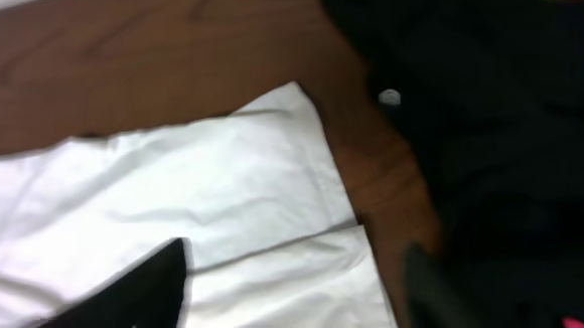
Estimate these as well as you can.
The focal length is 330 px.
1. Would the black garment at <493, 56> appear on the left or right if this photo were shown unmirrored?
a: left b: right
b
2. Which side of the photo is the black garment at <493, 56> not on, right or left?
a: right b: left
b
